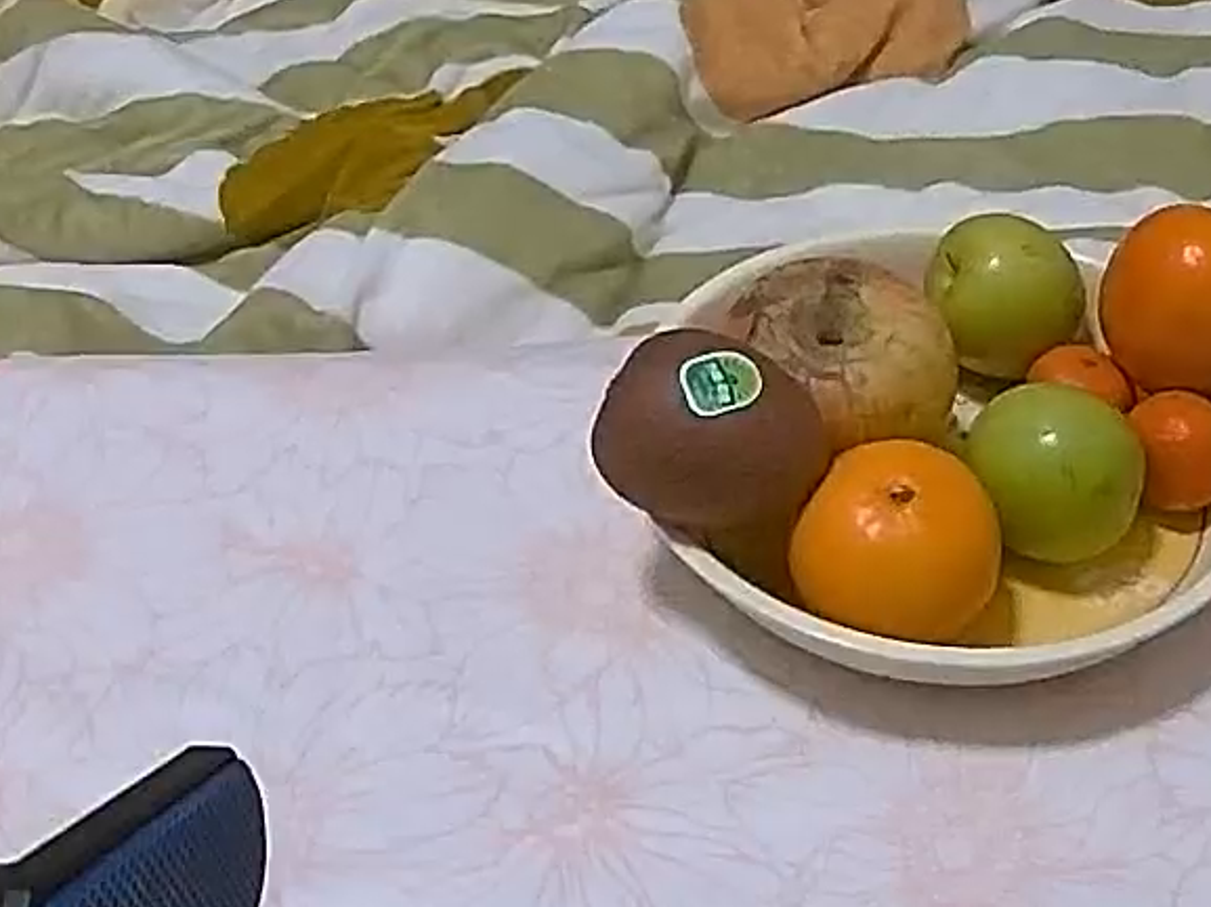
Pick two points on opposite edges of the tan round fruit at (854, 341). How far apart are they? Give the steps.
Real span ~ 7.4 cm
Endpoints: (779, 263), (947, 439)
Span in the image = sqrt((947 - 779)**2 + (439 - 263)**2) = 243 px
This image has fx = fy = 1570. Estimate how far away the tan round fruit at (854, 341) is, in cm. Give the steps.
Depth = focal length * real span / span in the image = 1570 * 7.4 / 243 = 47.8 cm
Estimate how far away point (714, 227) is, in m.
0.958
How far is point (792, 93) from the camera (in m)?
1.056
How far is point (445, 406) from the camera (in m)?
0.532
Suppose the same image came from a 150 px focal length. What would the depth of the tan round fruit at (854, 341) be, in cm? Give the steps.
Depth = focal length * real span / span in the image = 150 * 7.4 / 243 = 4.6 cm
